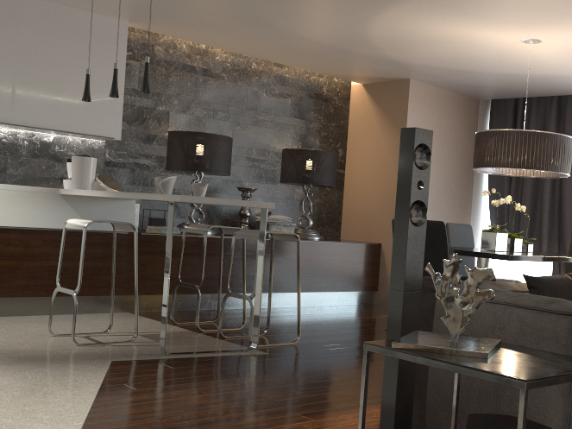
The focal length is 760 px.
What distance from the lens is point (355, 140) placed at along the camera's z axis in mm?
8843

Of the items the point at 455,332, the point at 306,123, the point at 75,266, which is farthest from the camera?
the point at 306,123

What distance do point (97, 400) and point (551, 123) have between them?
6.48 m

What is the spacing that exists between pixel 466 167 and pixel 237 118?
2.81m

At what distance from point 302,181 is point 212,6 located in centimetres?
233

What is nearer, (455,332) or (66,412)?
(455,332)

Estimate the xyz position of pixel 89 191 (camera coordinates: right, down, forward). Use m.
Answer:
(-1.41, -0.17, 5.87)

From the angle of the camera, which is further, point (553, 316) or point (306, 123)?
point (306, 123)

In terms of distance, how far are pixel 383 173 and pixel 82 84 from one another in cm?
328

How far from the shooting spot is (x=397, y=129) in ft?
27.2

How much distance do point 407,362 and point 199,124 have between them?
216 inches

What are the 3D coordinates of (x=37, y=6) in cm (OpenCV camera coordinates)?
(-194, -165, 653)

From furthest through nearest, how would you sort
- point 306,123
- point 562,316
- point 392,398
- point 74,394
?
point 306,123
point 74,394
point 392,398
point 562,316

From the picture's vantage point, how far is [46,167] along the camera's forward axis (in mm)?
6945

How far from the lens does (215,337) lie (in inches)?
224

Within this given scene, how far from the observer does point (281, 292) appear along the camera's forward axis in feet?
25.0

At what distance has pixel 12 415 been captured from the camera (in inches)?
134

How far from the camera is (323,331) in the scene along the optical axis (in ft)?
20.4

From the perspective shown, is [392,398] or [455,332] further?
[392,398]

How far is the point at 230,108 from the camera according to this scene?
26.3ft

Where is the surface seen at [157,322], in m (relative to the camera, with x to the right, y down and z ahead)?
(-1.00, 0.86, 6.25)

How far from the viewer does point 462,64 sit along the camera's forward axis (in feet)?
23.6

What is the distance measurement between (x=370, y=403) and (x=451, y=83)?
519 centimetres
